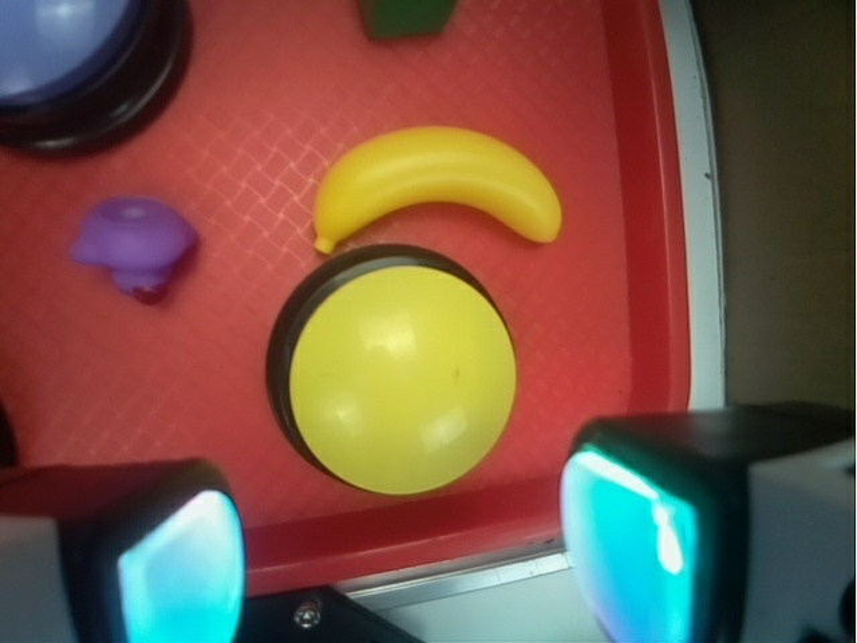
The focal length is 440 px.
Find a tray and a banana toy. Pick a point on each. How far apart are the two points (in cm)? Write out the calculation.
Tray: pixel (111, 378), depth ≈ 14.6 cm
Banana toy: pixel (403, 168), depth ≈ 13.8 cm
Gap across the image ≈ 12.1 cm
Depth gap = 14.6 − 13.8 = 0.8 cm
Straight-line distance = √(gap across the image² + depth gap²) = √(12.1² + 0.8²) = 12.1 cm
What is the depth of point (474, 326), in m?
0.137
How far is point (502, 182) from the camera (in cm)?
14.5
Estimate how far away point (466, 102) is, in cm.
16.6
